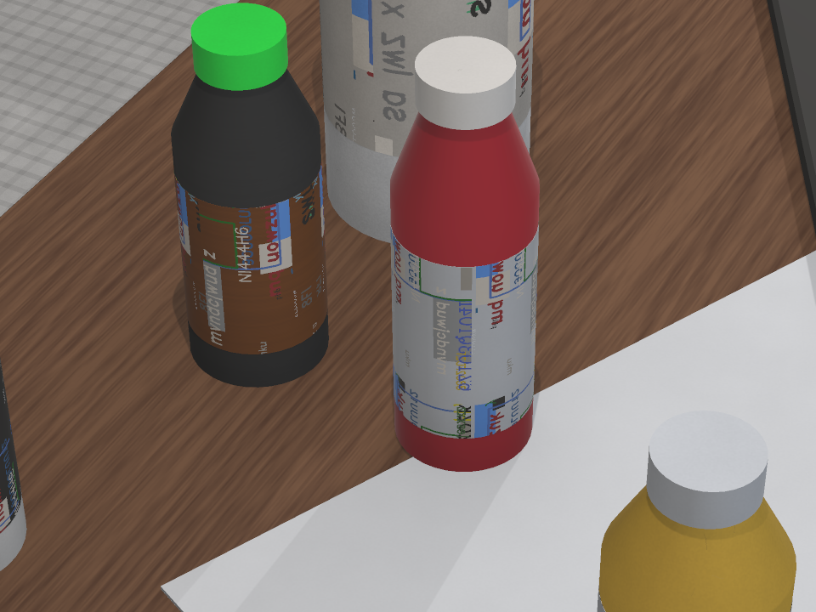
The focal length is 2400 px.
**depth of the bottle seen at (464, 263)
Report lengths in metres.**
about 0.73m

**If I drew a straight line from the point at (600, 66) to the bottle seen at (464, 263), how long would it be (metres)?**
about 0.26m

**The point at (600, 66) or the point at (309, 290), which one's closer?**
the point at (309, 290)

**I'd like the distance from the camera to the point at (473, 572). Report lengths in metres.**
about 0.75m

